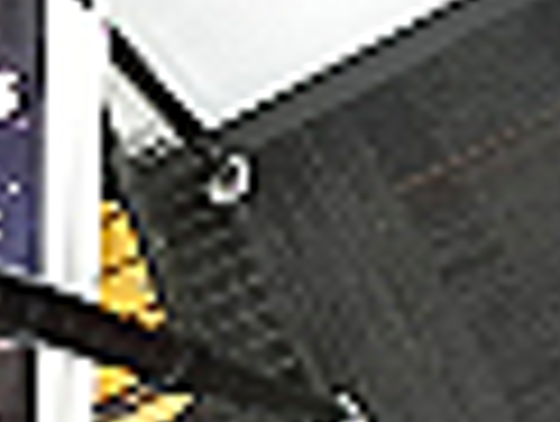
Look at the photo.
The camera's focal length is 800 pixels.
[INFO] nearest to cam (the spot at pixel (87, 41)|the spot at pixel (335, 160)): the spot at pixel (87, 41)
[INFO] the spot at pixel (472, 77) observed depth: 104.1 centimetres
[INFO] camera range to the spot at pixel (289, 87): 102.7 centimetres
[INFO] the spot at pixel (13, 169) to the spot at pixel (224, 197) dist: 58.7 centimetres
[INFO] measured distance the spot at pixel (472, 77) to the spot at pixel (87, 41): 70.0 centimetres
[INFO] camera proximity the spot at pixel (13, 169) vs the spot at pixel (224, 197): the spot at pixel (13, 169)
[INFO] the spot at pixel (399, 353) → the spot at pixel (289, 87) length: 36.0 centimetres
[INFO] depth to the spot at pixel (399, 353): 95.6 centimetres
